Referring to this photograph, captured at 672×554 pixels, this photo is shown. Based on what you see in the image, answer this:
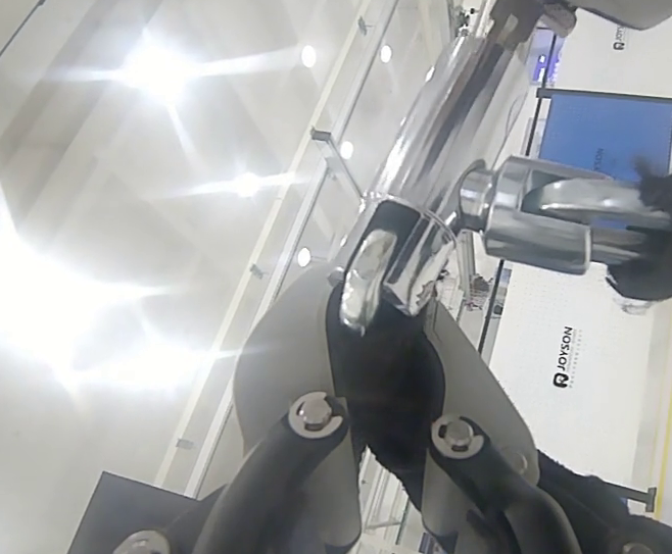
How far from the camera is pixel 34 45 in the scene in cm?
375.8

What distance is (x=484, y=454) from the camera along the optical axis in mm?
83

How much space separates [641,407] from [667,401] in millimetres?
158

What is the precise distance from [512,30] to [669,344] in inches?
144.33

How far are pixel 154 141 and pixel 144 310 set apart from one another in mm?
1397

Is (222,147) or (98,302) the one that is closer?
(98,302)

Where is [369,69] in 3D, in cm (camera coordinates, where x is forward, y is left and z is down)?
(535.2, -35.8, -220.7)

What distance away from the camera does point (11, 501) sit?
11.989 ft

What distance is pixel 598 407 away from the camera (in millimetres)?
2947

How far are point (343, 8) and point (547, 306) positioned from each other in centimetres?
410.9

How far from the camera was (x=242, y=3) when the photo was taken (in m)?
4.761

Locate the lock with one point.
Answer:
(539, 223)

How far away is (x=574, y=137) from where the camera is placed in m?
3.456

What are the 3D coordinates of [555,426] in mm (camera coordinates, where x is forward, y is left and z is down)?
(2962, -1412, 967)

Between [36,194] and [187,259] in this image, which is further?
[187,259]

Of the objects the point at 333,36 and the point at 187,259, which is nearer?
the point at 187,259

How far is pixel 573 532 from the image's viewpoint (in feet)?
0.223

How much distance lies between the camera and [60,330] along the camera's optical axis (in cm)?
387.8
